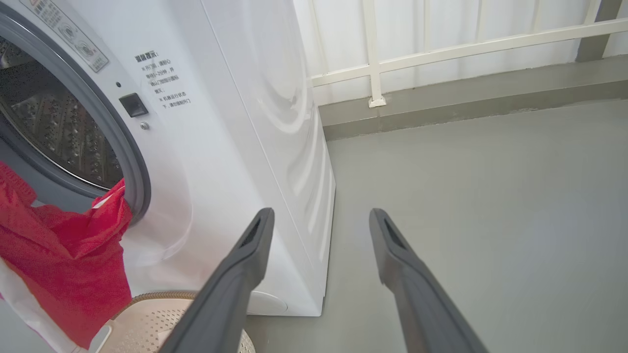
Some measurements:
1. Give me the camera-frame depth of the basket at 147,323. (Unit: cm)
approximately 49.1 cm
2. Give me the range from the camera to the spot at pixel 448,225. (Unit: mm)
approximately 595 mm
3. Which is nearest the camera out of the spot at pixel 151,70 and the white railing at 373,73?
the spot at pixel 151,70
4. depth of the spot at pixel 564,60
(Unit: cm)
approximately 97.6 cm
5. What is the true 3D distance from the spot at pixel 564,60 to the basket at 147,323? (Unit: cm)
approximately 171.4 cm
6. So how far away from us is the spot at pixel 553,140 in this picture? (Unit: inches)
approximately 29.1 in
